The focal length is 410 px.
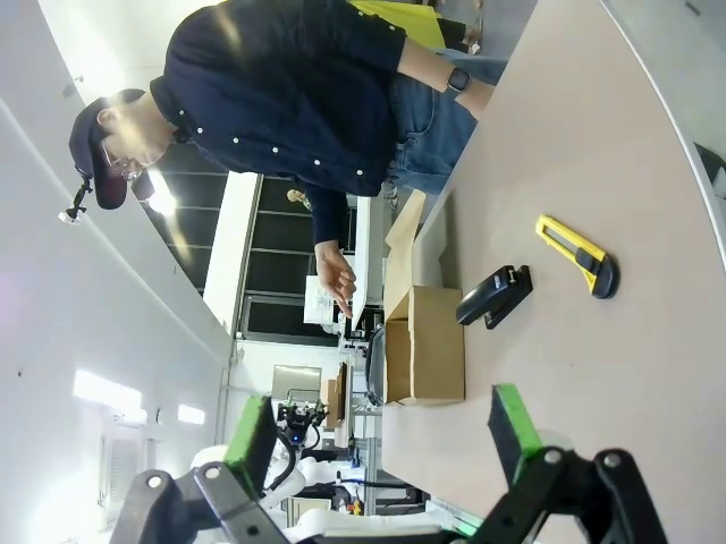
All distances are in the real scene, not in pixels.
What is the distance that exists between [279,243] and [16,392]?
5.331 m

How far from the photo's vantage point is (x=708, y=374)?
187 mm

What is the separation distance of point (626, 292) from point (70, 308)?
2.769 m

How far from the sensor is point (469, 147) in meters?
0.670

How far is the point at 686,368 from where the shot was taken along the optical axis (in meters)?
0.207

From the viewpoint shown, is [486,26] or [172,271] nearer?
[486,26]

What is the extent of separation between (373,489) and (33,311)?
221.2cm

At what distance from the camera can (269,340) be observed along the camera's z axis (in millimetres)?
6221

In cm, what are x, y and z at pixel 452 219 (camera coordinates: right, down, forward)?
(16.4, -11.5, 74.7)

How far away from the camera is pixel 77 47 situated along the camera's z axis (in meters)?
2.666

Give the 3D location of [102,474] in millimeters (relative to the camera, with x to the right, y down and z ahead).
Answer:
(-1872, 1388, 2305)

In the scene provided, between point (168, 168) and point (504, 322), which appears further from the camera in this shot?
point (168, 168)

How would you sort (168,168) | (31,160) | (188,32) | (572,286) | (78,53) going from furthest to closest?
1. (168,168)
2. (78,53)
3. (31,160)
4. (188,32)
5. (572,286)

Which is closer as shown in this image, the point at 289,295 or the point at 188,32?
the point at 188,32

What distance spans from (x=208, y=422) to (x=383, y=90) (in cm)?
515.5

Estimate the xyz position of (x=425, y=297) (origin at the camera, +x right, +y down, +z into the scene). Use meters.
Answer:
(0.100, 0.026, 0.653)

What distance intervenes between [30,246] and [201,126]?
1.815 meters

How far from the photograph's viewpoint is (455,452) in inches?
24.49

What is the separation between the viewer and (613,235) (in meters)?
0.300

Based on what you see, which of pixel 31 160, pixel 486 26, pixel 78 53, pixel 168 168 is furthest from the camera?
pixel 168 168

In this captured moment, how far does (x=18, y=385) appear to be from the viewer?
62.41 inches

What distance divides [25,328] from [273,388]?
4.556 m

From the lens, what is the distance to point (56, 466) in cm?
179.2
